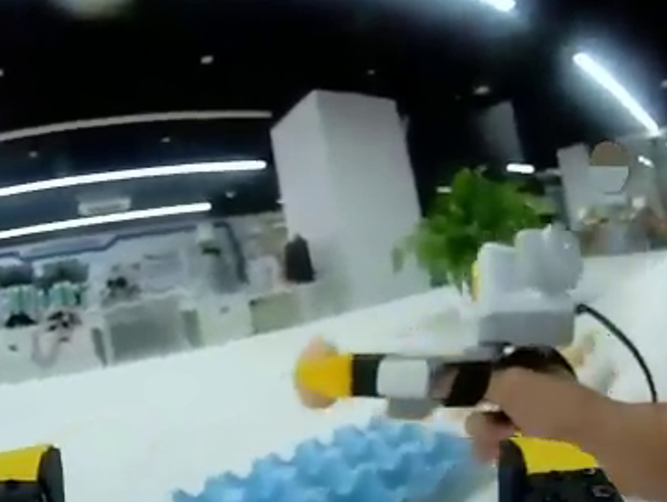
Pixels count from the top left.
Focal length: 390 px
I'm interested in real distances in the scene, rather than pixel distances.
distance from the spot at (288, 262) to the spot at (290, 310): 0.4 m
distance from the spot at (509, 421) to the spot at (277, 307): 3.2 m
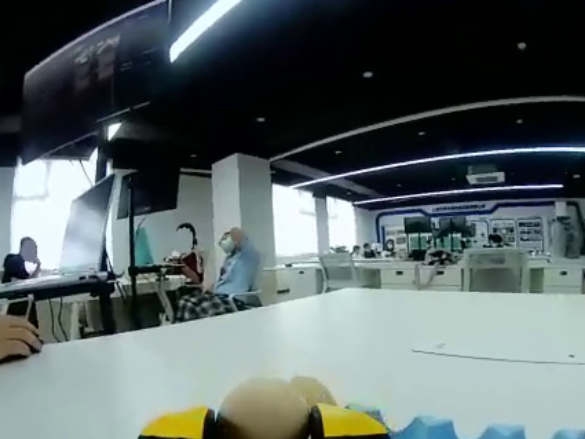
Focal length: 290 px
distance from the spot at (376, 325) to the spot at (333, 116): 3.5 m
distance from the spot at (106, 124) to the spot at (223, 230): 3.9 m
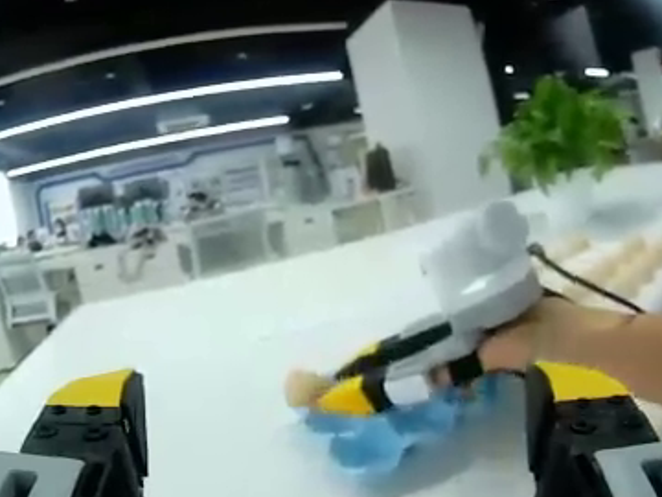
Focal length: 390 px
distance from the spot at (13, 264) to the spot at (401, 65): 3.7 m
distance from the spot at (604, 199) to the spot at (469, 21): 3.4 m
